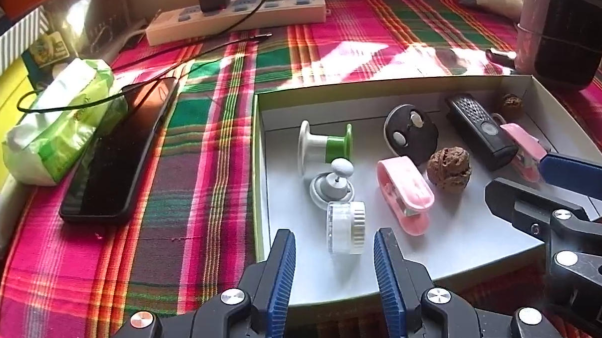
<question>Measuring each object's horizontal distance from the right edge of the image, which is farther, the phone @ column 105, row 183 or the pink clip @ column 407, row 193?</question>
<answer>The phone.</answer>
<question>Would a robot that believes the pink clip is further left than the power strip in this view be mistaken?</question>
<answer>Yes.</answer>
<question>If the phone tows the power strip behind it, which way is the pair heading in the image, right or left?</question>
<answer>Left.</answer>
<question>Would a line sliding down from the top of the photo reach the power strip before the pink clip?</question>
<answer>Yes.</answer>
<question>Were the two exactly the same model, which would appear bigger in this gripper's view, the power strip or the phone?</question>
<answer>The phone.</answer>
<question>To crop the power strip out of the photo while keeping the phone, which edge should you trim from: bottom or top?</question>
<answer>Top.</answer>
